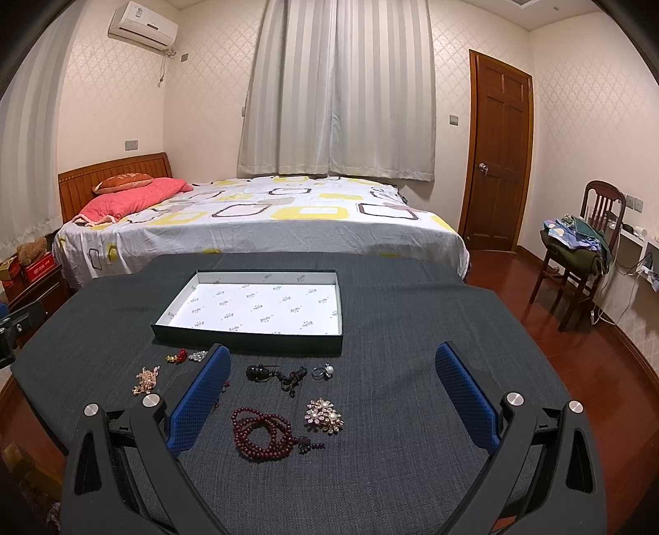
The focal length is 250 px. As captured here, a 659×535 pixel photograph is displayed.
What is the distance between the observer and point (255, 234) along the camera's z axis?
765mm

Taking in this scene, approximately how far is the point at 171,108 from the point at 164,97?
0.182m

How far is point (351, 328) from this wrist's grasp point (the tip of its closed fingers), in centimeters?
29.9

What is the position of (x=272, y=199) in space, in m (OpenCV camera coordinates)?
(-0.275, -0.349, 1.093)

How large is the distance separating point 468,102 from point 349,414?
99.98 inches

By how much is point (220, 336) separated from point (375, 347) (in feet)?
0.791

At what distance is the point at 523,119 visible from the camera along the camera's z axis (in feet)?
5.256

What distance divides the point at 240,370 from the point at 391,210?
0.820 metres

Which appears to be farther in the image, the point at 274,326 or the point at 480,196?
the point at 480,196

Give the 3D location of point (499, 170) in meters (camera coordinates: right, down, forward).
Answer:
(1.601, -1.024, 1.891)

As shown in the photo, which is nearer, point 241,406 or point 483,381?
point 483,381

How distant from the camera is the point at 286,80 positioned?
1567mm

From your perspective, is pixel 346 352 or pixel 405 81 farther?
pixel 405 81

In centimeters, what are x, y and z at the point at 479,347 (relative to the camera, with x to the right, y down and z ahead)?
(25.0, 12.1, 36.8)

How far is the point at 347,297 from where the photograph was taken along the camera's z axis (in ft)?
1.671

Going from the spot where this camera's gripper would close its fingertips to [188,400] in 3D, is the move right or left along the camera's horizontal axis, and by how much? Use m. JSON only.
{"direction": "left", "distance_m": 0.051}

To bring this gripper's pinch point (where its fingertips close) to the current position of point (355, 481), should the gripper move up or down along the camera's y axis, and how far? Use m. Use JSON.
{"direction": "down", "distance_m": 0.172}

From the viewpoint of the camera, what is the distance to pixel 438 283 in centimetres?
55.2

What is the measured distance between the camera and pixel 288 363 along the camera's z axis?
13.72 inches

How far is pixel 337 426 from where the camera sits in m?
0.255

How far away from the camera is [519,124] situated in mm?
1637

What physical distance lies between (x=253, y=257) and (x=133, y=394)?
1.731 ft

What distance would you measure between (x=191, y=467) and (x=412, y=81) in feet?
7.975

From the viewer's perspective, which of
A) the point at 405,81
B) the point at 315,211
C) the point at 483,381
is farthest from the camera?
the point at 405,81

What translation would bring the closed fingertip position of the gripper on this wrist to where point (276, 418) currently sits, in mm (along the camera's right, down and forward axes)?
(-65, 124, 120)

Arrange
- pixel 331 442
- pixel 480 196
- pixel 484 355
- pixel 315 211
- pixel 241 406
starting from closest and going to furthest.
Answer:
pixel 331 442 → pixel 241 406 → pixel 484 355 → pixel 315 211 → pixel 480 196

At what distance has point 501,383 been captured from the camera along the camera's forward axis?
0.959 ft
